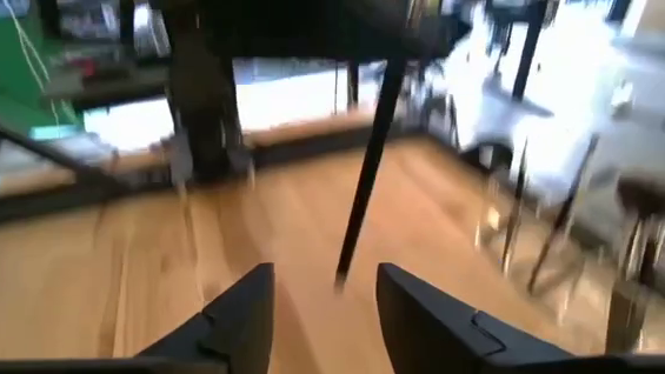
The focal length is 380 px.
### how far from the thin dark rod located at column 397, row 65 are the gripper tips right now
Tell me briefly.
Something like 67 millimetres.

